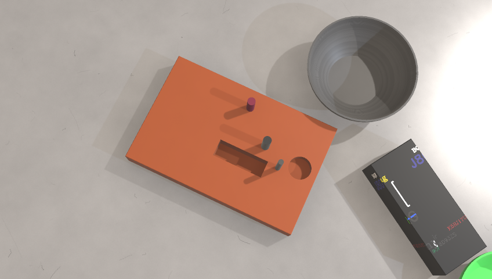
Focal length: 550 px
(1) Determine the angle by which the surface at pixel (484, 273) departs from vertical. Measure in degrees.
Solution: 90
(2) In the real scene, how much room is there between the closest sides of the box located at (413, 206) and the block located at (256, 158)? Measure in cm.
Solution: 4.7
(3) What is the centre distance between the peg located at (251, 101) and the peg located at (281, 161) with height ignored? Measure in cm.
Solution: 7.5
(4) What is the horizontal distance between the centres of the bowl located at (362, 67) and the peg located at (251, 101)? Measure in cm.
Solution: 13.3
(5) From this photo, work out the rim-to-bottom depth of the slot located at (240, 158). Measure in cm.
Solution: 1.8
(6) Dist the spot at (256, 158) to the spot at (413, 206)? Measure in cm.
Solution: 17.8
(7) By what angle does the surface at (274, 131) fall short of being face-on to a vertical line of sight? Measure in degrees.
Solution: 0
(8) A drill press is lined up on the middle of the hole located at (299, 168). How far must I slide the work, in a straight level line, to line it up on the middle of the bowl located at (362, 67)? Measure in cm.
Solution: 13.2
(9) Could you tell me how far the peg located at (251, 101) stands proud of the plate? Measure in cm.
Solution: 2.5
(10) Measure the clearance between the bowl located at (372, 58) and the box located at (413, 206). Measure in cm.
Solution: 3.3
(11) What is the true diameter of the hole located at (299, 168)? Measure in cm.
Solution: 2.6
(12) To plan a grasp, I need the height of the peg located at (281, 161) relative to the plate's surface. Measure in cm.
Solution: 3.4
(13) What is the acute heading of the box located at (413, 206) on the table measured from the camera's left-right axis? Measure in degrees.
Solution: 58
